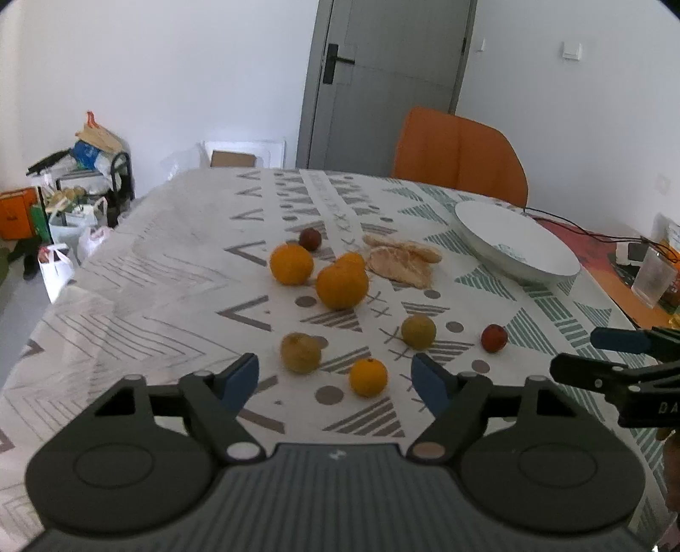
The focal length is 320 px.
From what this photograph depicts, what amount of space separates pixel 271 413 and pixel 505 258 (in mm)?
298

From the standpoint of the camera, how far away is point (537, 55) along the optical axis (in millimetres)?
894

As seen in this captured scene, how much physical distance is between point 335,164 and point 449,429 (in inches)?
71.40

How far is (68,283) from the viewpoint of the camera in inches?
8.80

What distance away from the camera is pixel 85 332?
189mm

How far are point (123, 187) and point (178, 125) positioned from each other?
1.561 ft

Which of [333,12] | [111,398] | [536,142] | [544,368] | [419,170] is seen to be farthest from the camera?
[333,12]

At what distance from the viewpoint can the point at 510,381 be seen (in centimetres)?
22.3

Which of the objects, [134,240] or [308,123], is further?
[308,123]

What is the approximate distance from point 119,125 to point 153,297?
1809 mm

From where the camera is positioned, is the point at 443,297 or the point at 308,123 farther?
the point at 308,123

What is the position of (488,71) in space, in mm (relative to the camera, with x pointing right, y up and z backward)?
(798, 1119, -1249)

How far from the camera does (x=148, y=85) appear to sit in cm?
124.7

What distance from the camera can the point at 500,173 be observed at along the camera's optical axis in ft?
2.816

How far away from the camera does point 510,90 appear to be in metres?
1.129

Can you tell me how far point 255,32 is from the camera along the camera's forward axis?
121.0 cm

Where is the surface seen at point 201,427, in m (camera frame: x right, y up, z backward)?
(-0.034, -0.036, -0.068)

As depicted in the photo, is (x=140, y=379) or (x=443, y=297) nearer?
(x=140, y=379)

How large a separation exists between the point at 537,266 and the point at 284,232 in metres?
0.356

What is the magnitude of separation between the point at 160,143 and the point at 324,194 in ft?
5.080

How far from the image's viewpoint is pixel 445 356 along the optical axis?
0.787ft

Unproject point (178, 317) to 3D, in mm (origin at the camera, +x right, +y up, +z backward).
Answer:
(-125, -27, -226)

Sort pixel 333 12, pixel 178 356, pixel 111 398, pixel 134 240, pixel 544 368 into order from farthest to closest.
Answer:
pixel 333 12
pixel 134 240
pixel 544 368
pixel 178 356
pixel 111 398
